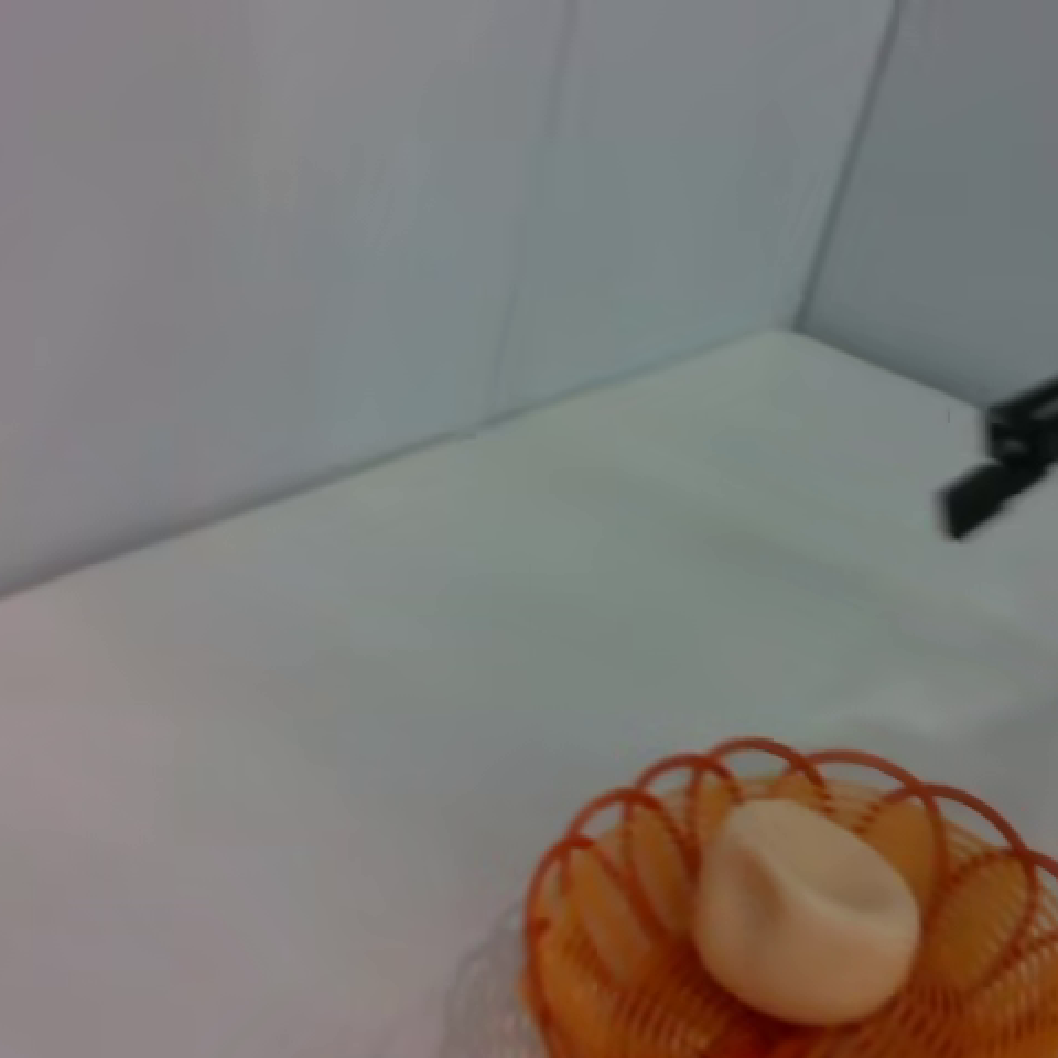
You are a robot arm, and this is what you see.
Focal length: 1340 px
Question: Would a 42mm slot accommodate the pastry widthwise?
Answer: no

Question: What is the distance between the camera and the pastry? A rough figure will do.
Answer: 331mm

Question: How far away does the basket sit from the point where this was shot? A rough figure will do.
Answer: 341mm

